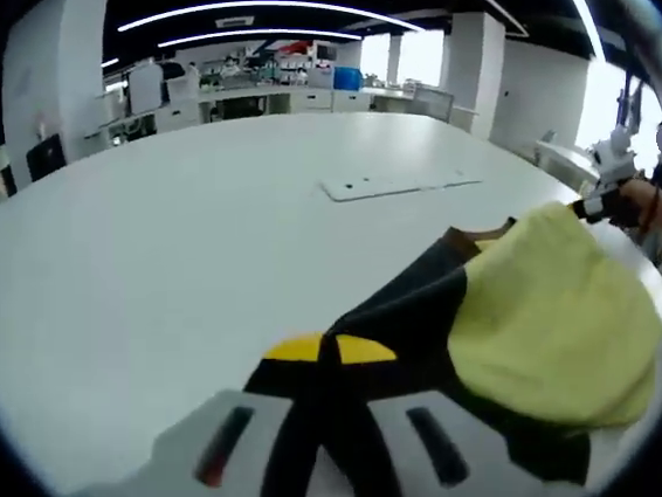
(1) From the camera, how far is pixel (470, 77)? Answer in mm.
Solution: 2907
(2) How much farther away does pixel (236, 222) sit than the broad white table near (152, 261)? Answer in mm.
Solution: 55
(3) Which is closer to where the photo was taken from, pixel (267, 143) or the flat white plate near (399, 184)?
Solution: flat white plate near (399, 184)
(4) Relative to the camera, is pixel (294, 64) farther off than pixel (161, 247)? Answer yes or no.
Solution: Yes.
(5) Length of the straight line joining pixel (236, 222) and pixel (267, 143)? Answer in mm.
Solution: 291
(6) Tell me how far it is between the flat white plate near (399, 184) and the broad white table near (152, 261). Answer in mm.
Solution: 317
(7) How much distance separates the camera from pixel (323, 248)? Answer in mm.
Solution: 217
